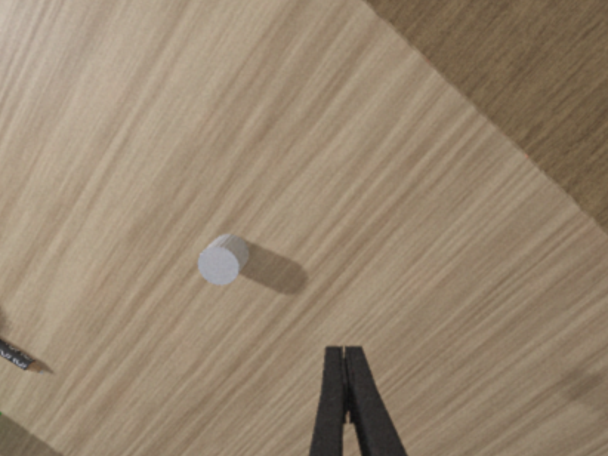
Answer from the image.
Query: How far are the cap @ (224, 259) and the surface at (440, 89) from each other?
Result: approximately 6.0 inches
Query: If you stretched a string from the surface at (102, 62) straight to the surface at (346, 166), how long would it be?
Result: approximately 5.9 inches
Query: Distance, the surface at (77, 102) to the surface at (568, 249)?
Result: approximately 12.0 inches
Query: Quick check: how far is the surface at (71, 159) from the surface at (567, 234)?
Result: approximately 12.0 inches
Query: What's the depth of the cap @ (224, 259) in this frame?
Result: approximately 7.4 inches
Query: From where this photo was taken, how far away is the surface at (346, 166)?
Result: approximately 7.4 inches
